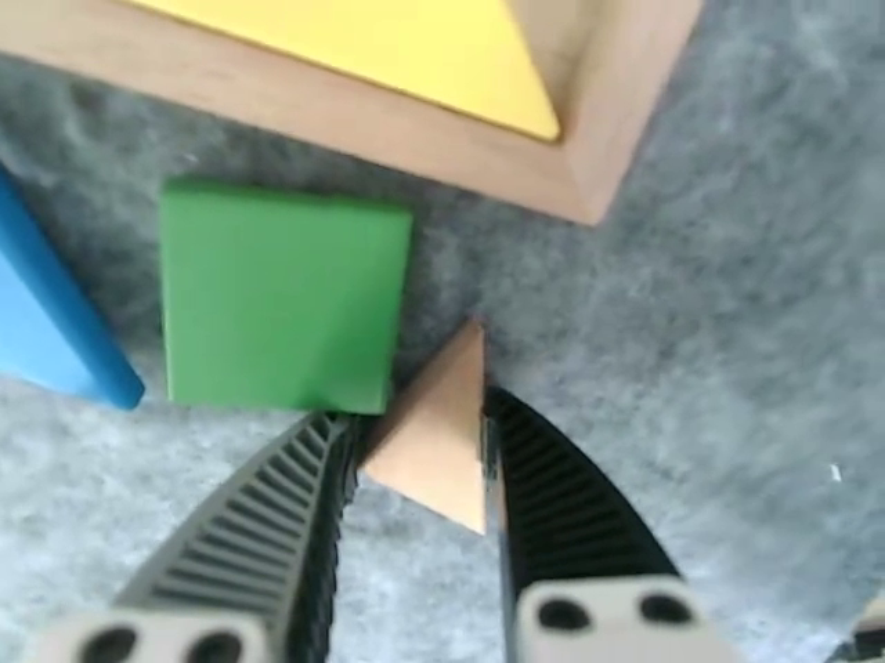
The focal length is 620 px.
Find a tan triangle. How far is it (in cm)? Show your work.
Position in the image: (430, 456)
Edges: (375, 427), (482, 426)
Size in the image = √((482 - 375)² + (427 - 426)²) = 107 px
True size ≈ 2.1 cm
Depth = focal length · true size / size in the image = 620 · 2.1 / 107 = 12.2 cm
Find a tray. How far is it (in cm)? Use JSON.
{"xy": [610, 123], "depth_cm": 9.1}
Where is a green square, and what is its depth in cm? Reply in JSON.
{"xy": [282, 297], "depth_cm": 9.8}
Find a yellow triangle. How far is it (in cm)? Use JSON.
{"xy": [403, 50], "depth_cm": 8.3}
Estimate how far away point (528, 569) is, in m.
0.082
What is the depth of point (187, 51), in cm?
8.1
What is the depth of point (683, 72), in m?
0.098
